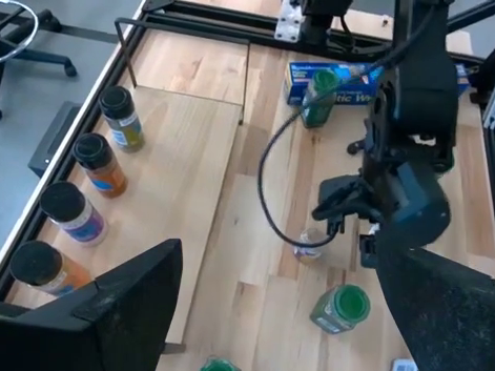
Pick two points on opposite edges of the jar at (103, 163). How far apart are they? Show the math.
Actual size ≈ 4.2 cm
Edge pixels: (87, 174), (114, 156)
Size in the image = √((114 − 87)² + (174 − 156)²) = 32 px
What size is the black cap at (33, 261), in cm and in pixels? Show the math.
Actual size ≈ 4.7 cm
Edge pixels: (14, 252), (57, 273)
Size in the image = √((57 − 14)² + (273 − 252)²) = 48 px
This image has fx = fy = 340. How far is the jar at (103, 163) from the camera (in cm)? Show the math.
Depth = focal length × actual size ÷ size in the image = 340 × 4.2 ÷ 32 = 44.6 cm
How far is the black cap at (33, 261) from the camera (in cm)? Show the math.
Depth = focal length × actual size ÷ size in the image = 340 × 4.7 ÷ 48 = 33.3 cm
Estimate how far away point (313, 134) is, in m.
0.639
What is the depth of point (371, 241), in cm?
42.3
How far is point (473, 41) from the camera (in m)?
0.792
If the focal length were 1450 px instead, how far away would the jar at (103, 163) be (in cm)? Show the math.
Depth = focal length × actual size ÷ size in the image = 1450 × 4.2 ÷ 32 = 190.3 cm
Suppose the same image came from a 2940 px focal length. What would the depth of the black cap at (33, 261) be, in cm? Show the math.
Depth = focal length × actual size ÷ size in the image = 2940 × 4.7 ÷ 48 = 287.9 cm
